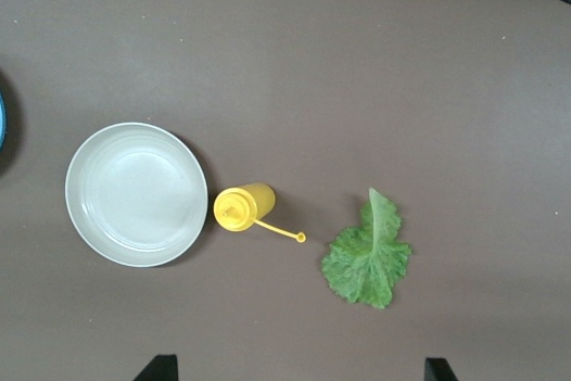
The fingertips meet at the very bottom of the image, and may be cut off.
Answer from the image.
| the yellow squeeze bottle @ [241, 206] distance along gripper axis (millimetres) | 286 |
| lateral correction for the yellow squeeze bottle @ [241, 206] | left |
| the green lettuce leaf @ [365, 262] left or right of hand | right |
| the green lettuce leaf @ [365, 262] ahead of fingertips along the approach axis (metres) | 0.412 |
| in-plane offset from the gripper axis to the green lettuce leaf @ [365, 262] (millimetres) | right by 60, down by 54 |
